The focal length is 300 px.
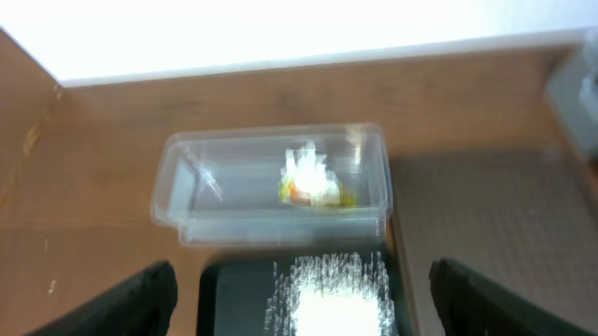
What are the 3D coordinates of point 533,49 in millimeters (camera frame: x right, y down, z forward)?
(486, -248, 626)

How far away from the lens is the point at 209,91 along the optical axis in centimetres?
65.2

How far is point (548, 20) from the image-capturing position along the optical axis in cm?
58.3

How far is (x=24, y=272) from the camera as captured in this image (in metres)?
0.490

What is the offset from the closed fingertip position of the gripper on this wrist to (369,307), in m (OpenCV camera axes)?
(0.095, 0.157, 0.318)

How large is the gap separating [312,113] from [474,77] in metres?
0.334

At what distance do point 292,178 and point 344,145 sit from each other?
11.3 cm

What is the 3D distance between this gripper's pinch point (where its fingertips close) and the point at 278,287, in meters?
0.371

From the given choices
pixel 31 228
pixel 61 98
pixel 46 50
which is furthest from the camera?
pixel 61 98

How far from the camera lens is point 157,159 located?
1.896ft

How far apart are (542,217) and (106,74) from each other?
88.2 centimetres

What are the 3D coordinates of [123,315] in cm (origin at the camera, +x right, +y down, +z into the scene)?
(-4.1, 3.4, 6.9)

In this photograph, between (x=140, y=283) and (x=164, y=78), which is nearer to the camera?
(x=140, y=283)

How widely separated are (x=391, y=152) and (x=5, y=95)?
755 mm

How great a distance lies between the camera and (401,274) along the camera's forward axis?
1.405 ft

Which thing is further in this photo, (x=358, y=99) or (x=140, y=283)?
(x=358, y=99)

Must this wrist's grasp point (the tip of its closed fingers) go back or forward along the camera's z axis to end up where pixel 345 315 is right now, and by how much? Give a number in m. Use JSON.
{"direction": "forward", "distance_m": 0.317}

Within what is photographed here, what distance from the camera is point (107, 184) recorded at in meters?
0.562

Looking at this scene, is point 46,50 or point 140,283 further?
point 46,50

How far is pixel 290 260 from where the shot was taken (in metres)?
0.454

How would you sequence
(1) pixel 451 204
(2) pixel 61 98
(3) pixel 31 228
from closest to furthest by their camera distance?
1. (1) pixel 451 204
2. (3) pixel 31 228
3. (2) pixel 61 98

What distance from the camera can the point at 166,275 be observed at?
0.090 metres

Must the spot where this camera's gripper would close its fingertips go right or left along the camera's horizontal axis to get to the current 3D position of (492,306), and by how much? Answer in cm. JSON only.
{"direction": "right", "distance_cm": 4.3}

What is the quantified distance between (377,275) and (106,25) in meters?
0.663

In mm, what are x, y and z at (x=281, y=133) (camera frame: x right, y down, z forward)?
(-36, -68, 579)

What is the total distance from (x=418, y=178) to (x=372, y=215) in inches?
6.50

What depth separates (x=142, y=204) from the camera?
20.95 inches
